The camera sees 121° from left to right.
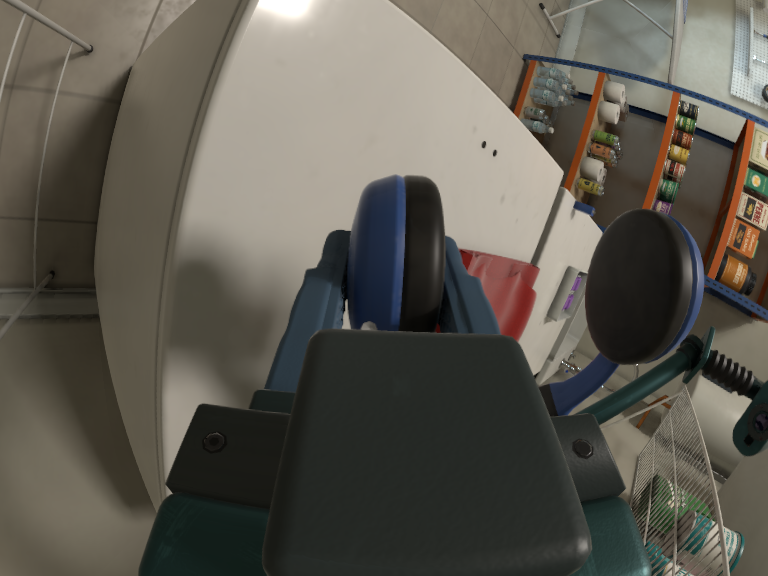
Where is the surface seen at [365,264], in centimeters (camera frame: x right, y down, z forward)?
(-0.6, -0.7, 11.6)

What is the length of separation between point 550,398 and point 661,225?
0.474ft

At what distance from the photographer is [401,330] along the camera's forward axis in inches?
4.76

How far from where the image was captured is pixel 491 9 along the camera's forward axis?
141.0 centimetres

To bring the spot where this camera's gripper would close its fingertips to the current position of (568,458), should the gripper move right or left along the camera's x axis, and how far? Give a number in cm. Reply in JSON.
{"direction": "right", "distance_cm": 3.0}

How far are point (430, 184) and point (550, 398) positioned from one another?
18.1 cm

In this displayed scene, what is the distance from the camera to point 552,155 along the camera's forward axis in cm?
211.2

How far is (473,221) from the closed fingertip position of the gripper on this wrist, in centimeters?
28.8

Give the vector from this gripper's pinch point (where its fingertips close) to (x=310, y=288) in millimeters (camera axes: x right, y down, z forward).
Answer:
(-27, 18, -49)

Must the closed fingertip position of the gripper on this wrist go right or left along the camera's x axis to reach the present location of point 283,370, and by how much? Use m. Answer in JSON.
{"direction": "left", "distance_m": 0.028}

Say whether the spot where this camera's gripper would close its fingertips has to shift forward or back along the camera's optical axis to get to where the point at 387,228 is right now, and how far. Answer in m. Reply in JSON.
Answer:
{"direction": "back", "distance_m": 0.053}

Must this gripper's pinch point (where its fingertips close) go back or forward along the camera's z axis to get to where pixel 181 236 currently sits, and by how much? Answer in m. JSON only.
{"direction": "forward", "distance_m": 0.031}

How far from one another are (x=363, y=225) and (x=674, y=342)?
0.146 metres

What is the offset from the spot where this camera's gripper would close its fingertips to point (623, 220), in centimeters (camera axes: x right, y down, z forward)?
(11.6, -1.5, -1.5)

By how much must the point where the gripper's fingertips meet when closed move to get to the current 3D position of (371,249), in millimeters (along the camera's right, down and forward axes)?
(-7, 6, -53)

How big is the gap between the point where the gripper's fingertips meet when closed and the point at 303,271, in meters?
0.131

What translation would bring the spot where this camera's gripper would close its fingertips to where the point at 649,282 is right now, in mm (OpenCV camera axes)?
(114, 16, -37)

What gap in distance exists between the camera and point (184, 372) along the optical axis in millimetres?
237

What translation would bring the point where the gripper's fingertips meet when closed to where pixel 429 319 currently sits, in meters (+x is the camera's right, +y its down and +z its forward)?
(0.012, 0.028, -0.049)

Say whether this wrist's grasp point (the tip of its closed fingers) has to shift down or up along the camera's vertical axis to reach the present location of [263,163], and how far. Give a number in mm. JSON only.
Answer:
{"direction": "up", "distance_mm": 62}
